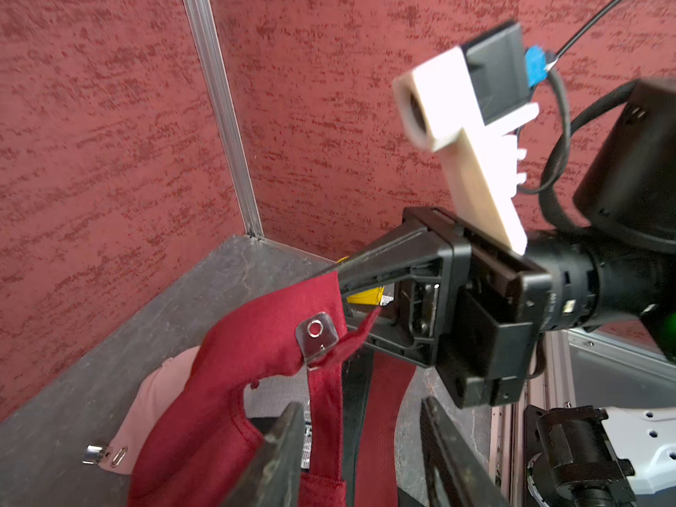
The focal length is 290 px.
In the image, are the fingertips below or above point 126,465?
Above

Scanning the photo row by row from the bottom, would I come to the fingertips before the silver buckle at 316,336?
Yes

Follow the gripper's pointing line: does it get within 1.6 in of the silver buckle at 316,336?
Yes

